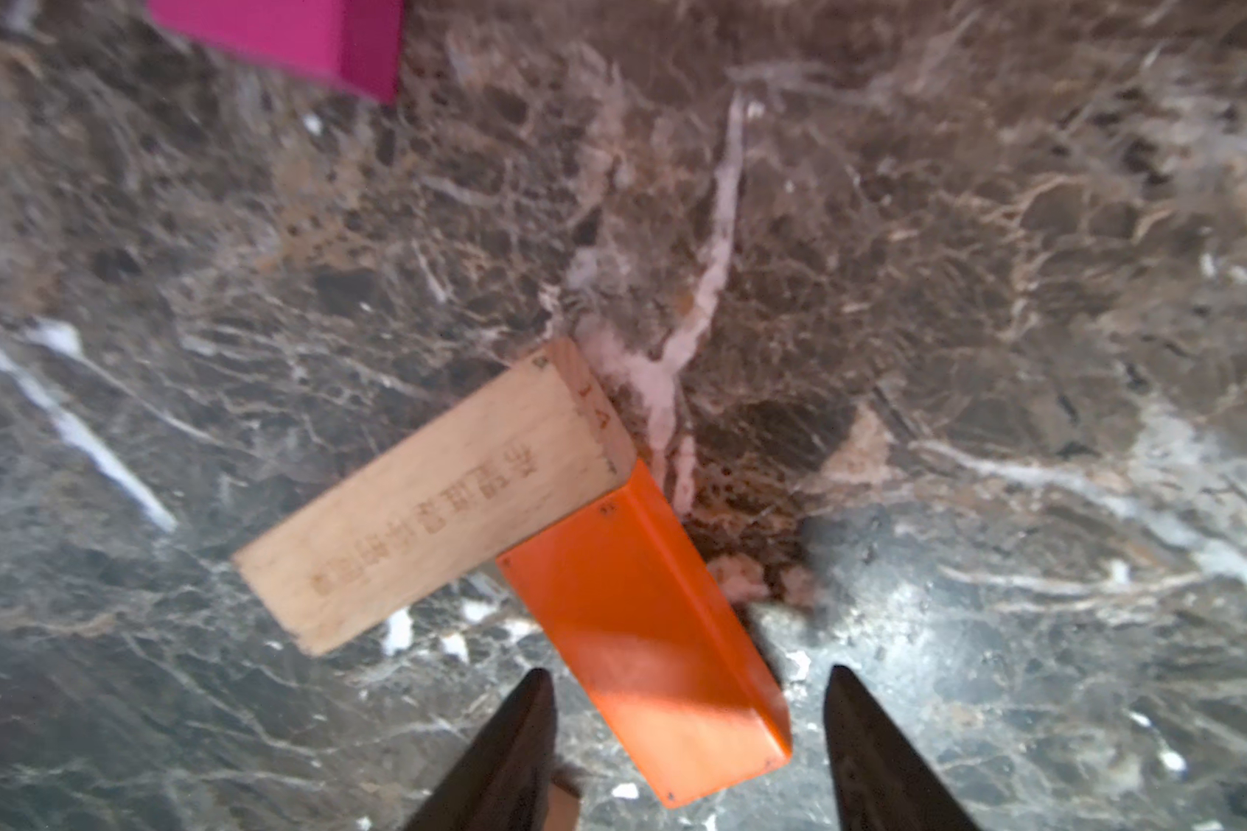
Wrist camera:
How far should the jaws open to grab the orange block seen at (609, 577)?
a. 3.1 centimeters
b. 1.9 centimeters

a

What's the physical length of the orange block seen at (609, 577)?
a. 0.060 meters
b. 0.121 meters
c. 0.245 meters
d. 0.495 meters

a

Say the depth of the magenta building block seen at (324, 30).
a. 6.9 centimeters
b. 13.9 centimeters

a

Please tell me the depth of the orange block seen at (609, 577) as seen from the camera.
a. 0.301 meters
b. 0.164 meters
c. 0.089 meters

c

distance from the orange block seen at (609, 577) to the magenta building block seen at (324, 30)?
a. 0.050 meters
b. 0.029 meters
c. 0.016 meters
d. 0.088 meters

d

